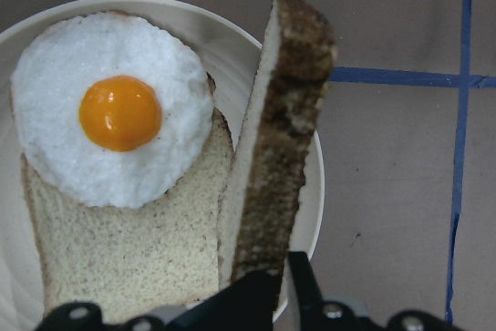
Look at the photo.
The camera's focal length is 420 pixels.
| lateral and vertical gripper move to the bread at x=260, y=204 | 1 cm to the left, then 4 cm up |
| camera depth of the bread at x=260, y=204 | 13 cm |
